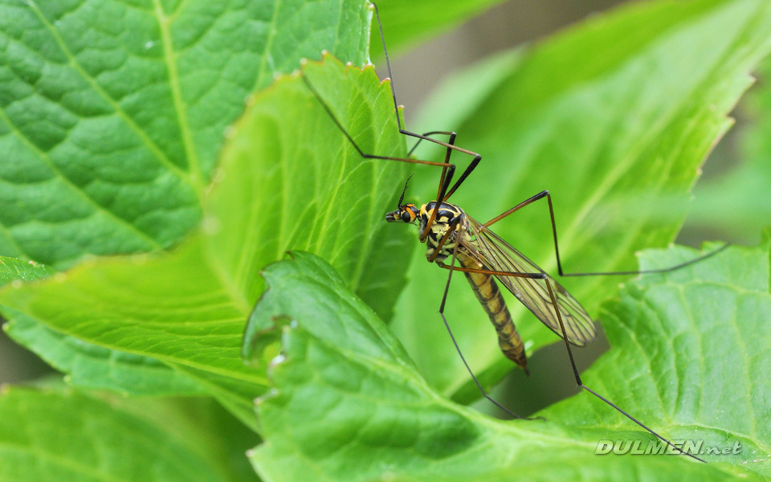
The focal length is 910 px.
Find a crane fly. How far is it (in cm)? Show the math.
Location: (501, 267)
Edges: (405, 188), (581, 345)
Size in the image = sqrt((581 - 405)^2 + (345 - 188)^2) = 236 px
True size: about 2.0 cm
Distance from the camera = focal length * true size / size in the image = 910 * 2.0 / 236 = 7.7 cm
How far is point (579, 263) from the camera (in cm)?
8.1
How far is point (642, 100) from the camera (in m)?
0.086
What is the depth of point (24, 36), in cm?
5.8
